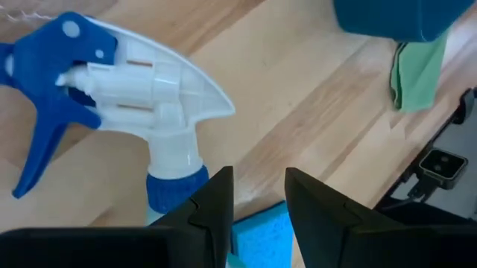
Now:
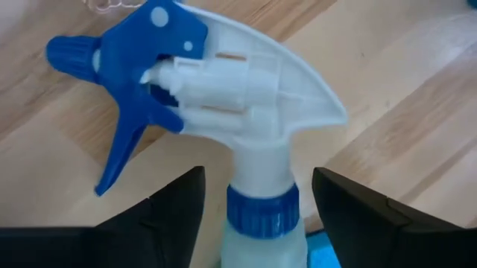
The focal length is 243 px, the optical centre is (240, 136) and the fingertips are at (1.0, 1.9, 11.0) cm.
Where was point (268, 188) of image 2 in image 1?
[180, 170]
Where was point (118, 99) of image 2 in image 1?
[35, 100]
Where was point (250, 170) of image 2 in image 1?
[164, 158]
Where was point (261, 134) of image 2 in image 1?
[170, 125]
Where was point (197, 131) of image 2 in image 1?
[115, 127]
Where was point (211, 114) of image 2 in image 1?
[126, 111]
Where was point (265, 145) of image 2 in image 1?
[173, 133]
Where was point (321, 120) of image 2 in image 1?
[215, 112]
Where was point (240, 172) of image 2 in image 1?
[155, 158]
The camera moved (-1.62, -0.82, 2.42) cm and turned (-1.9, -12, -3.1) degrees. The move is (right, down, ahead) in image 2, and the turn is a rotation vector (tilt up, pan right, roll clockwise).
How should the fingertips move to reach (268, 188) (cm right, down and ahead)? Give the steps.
In image 1: (180, 170)
Lens distortion: small
Corrected for the turn = (180, 170) rotated by (1.9, 12, 3.1) degrees = (231, 159)
Disparity in x = 231 - 268 = -37 px
Pixels from centre = 231 - 240 = -9 px
Depth = (focal length * move right - pixels from centre * move ahead) / disparity = (243 * (-1.62) - (-9) * 2.42) / (-37) = (-393.66 - (-21.78)) / (-37) = -371.88 / (-37) = 10.1 cm
Right of the camera = (x - centre x) * depth / focal length = (268 - 240) * 10.1 / 243 = 1.2 cm
Down from the camera = (y - centre y) * depth / focal length = (188 - 136) * 10.1 / 243 = 2.2 cm
Offset = (right, down, depth) - fingertips = (1.2, 2.2, 10.1) - (1.0, 1.9, 11.0) = (0.2, 0.3, -0.9) cm
Is that point where the fingertips would close? yes
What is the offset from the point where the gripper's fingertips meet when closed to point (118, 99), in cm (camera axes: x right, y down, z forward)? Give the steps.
In image 1: (35, 100)
Lens distortion: small
Corrected for the turn = (35, 100) rotated by (1.9, 12, 3.1) degrees = (111, 89)
Disparity in y = 89 - 99 = -10 px
Pixels from centre = 89 - 136 = -47 px
Depth = (focal length * move down - pixels from centre * move ahead) / disparity = (243 * (-0.82) - (-47) * 2.42) / (-10) = (-199.26 - (-113.74)) / (-10) = -85.52 / (-10) = 8.6 cm
Right of the camera = (x - centre x) * depth / focal length = (118 - 240) * 8.6 / 243 = -4.3 cm
Down from the camera = (y - centre y) * depth / focal length = (99 - 136) * 8.6 / 243 = -1.3 cm
Offset = (right, down, depth) - fingertips = (-4.3, -1.3, 8.6) - (1.0, 1.9, 11.0) = (-5.3, -3.2, -2.4) cm
Is that point where the fingertips would close? no
